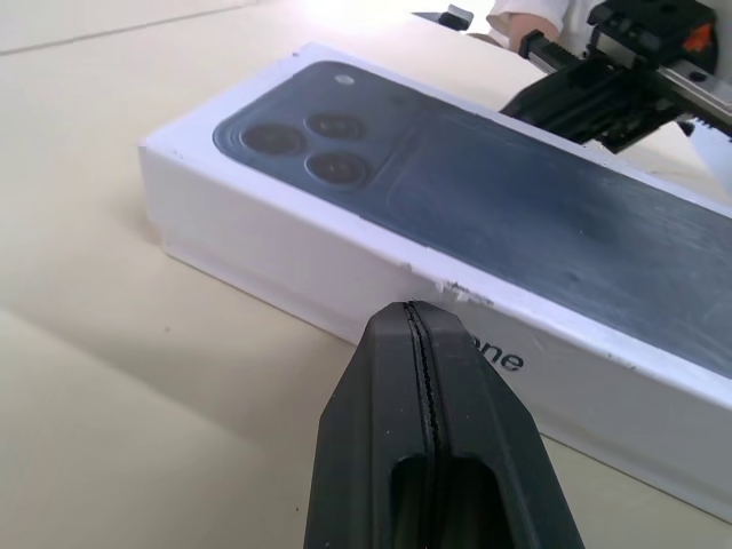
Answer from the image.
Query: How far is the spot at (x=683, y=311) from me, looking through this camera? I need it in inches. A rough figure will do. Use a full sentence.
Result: Looking through the camera, the spot at (x=683, y=311) is about 4in away.
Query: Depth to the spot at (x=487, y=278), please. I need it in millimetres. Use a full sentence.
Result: Looking through the camera, the spot at (x=487, y=278) is about 94mm away.
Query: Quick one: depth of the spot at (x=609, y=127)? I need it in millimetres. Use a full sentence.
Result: In camera coordinates, the spot at (x=609, y=127) has a depth of 187mm.
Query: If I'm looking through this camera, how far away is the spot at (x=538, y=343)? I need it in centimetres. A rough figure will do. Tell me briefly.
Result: The spot at (x=538, y=343) sits 9cm from the camera.
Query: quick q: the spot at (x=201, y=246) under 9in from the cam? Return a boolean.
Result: True
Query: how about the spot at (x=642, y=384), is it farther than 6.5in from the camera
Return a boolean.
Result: False
